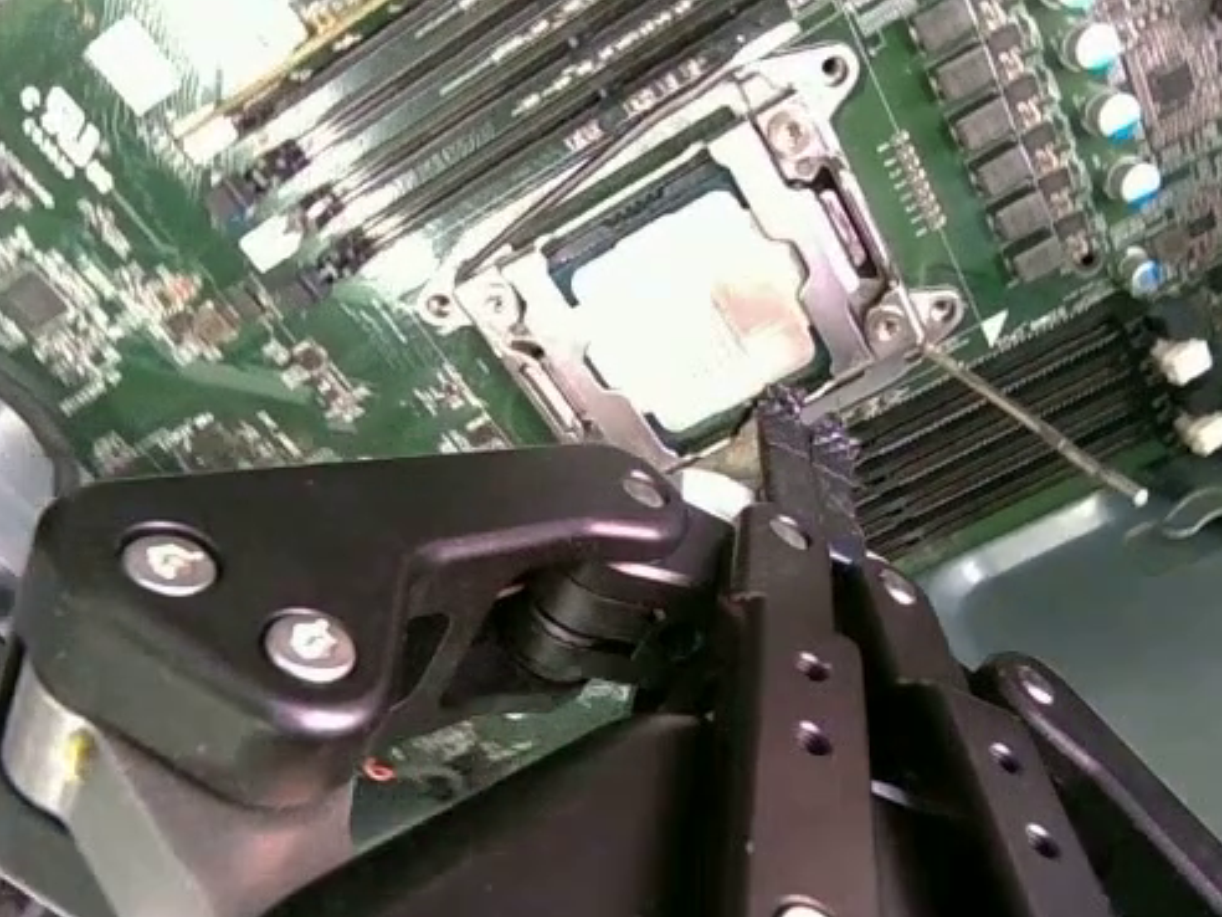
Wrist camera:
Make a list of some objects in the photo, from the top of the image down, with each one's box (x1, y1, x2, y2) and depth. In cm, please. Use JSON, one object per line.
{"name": "silver capacitor", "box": [1080, 89, 1143, 142], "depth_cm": 18.8}
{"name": "silver capacitor", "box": [1103, 157, 1162, 206], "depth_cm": 19.5}
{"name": "silver capacitor", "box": [1118, 246, 1167, 298], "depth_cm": 20.5}

